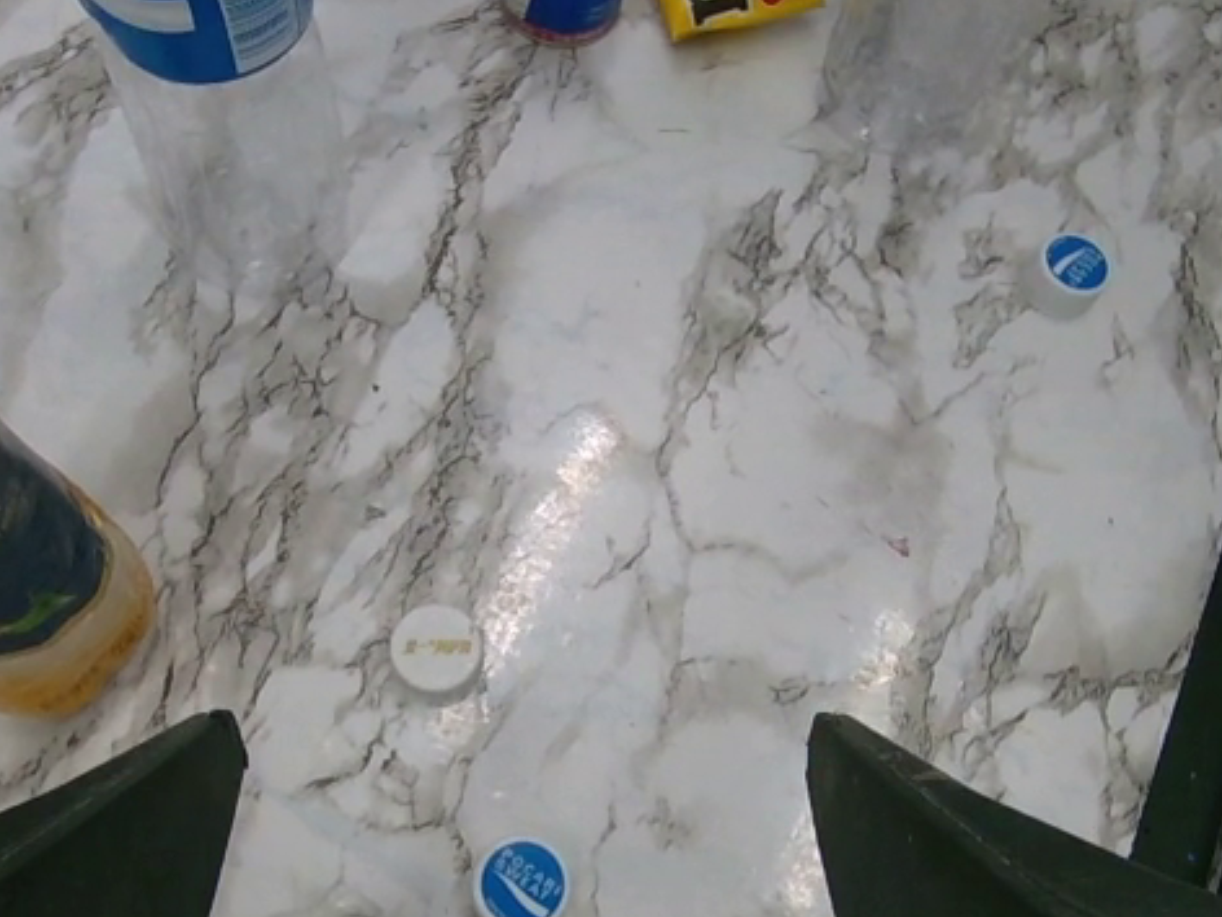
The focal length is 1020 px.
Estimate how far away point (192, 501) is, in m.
0.34
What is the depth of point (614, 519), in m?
0.35
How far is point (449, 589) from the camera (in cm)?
33.7
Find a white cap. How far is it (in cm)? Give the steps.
Location: (1065, 275)
Endpoints: (1026, 275), (1109, 275)
Span in the image = 1109 − 1026 = 83 px
Actual span ≈ 3.1 cm
Distance from the camera = focal length × actual span / span in the image = 1020 × 3.1 / 83 = 38.1 cm
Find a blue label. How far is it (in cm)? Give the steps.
Location: (198, 29)
Endpoints: (104, 31), (304, 31)
Span in the image = 304 − 104 = 200 px
Actual span ≈ 5.1 cm
Distance from the camera = focal length × actual span / span in the image = 1020 × 5.1 / 200 = 26.0 cm
